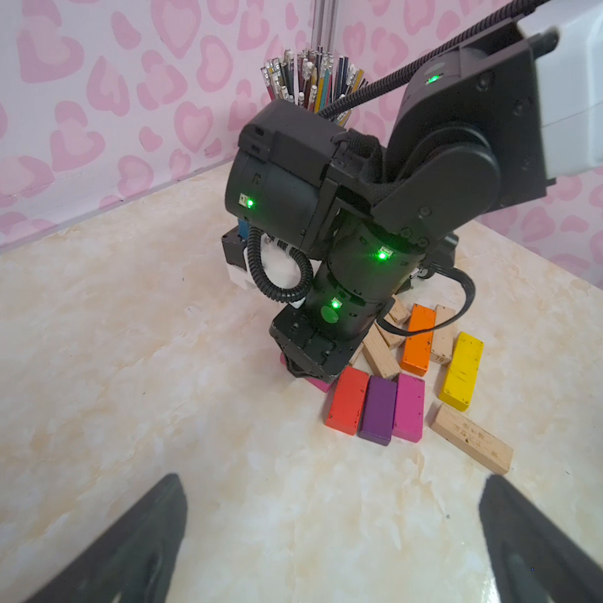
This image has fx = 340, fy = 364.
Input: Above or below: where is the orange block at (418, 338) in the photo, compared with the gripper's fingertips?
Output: Above.
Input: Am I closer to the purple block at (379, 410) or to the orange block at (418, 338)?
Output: The purple block.
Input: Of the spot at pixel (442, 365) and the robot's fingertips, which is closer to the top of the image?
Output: The spot at pixel (442, 365).
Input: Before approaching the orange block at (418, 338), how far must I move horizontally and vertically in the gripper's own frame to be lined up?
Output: Right: 100 mm / down: 128 mm.
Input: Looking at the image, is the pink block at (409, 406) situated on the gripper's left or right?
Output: Right.
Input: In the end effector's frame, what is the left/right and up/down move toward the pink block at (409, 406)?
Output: Right: 77 mm / down: 155 mm.
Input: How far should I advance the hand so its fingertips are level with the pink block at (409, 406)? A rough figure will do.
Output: 194 mm.
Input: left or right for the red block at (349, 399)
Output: Right.
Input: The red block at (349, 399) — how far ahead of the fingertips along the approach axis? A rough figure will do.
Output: 193 mm.
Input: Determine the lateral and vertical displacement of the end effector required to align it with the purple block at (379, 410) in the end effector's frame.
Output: Right: 45 mm / down: 151 mm.
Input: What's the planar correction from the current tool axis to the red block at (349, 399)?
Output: Right: 16 mm / down: 144 mm.
